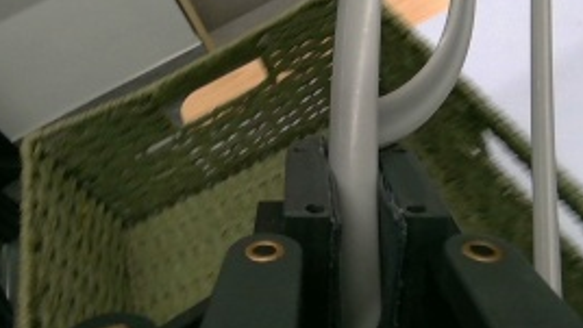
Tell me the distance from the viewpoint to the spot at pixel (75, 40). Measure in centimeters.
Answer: approximately 129.8 centimeters
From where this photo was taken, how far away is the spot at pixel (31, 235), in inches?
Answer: approximately 10.4 inches
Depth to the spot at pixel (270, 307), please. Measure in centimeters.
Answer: approximately 6.1 centimeters
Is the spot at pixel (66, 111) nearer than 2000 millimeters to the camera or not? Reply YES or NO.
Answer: YES
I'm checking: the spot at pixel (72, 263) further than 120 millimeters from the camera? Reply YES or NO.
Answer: YES
